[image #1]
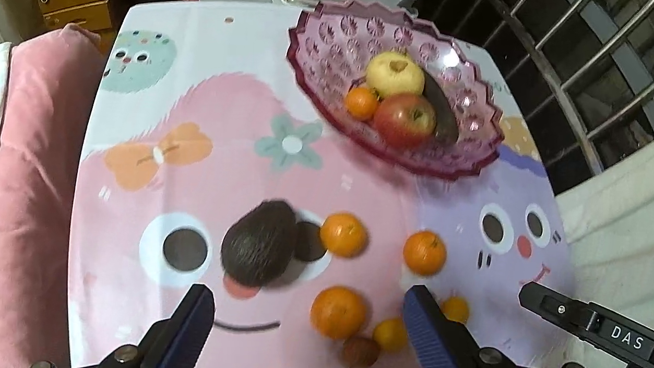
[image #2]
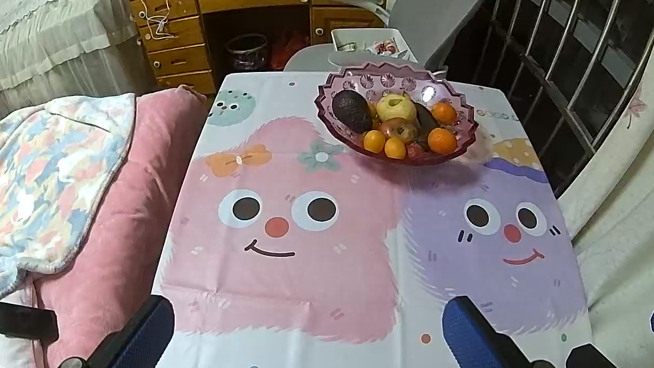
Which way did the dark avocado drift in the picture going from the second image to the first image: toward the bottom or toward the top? toward the bottom
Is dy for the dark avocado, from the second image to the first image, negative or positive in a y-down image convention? positive
